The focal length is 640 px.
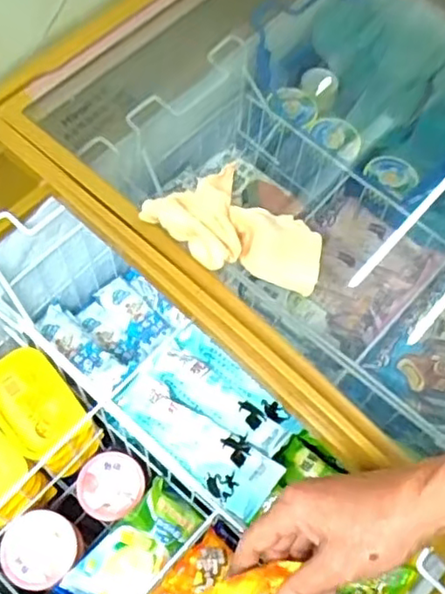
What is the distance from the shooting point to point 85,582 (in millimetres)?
681

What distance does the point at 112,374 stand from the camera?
30.73 inches

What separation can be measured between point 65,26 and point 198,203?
0.281 m

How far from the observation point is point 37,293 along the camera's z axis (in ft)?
2.624

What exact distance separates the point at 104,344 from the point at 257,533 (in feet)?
1.525

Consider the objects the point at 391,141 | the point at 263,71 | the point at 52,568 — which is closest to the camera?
the point at 52,568

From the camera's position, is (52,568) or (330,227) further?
(330,227)

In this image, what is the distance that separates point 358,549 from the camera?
41.0 centimetres

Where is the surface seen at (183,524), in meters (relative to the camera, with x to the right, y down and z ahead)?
(-0.043, 0.253, 0.703)

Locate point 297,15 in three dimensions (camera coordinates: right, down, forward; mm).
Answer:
(95, -358, 844)

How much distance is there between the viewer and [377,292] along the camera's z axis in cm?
80.7

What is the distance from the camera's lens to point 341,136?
88.7cm

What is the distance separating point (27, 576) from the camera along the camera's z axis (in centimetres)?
68.9

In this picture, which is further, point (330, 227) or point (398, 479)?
point (330, 227)

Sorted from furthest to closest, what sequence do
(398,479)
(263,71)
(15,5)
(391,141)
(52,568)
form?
(391,141), (263,71), (52,568), (15,5), (398,479)

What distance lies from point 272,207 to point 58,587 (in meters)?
0.527

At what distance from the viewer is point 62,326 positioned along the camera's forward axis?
80.9 cm

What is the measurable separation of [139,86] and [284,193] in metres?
0.424

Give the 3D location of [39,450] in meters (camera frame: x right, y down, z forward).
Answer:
(-0.201, 0.168, 0.695)

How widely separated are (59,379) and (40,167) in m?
0.257

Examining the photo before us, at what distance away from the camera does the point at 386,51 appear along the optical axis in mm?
873

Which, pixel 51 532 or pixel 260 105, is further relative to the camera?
pixel 260 105

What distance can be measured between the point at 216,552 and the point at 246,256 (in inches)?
12.74
